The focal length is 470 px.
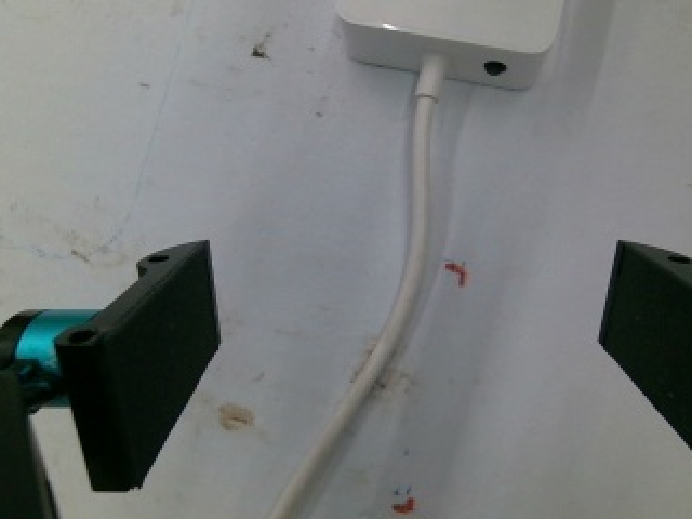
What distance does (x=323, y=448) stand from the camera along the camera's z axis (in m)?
0.19

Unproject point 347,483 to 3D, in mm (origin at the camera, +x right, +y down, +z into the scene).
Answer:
(1, 91, 190)

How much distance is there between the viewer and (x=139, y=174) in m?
0.22

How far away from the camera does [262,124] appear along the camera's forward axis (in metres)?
0.21

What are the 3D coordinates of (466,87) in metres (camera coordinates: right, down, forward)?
(0.052, -0.074, 0.200)

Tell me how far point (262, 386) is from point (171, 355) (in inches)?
4.68

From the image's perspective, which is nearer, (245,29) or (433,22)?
(433,22)

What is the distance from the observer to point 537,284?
0.19 m

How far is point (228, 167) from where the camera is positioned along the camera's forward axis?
215 millimetres

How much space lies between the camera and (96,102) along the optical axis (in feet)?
0.76

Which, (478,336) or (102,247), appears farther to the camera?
(102,247)

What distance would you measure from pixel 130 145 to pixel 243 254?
0.08 m

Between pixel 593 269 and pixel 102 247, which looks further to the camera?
pixel 102 247

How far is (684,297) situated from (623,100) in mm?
142

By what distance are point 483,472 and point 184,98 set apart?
0.21 m

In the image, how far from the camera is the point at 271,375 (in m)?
0.20

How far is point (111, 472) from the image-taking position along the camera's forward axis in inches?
2.90

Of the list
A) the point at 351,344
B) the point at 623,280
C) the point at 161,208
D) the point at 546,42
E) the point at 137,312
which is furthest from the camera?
the point at 161,208

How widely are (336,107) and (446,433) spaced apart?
14.7 cm

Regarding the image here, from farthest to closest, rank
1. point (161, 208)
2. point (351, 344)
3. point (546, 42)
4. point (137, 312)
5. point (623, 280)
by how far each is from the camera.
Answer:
point (161, 208)
point (351, 344)
point (546, 42)
point (623, 280)
point (137, 312)

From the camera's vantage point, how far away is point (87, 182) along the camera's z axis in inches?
8.94

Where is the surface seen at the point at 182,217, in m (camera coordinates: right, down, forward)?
(-0.074, -0.019, 0.216)

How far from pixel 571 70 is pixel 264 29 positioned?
0.14 meters
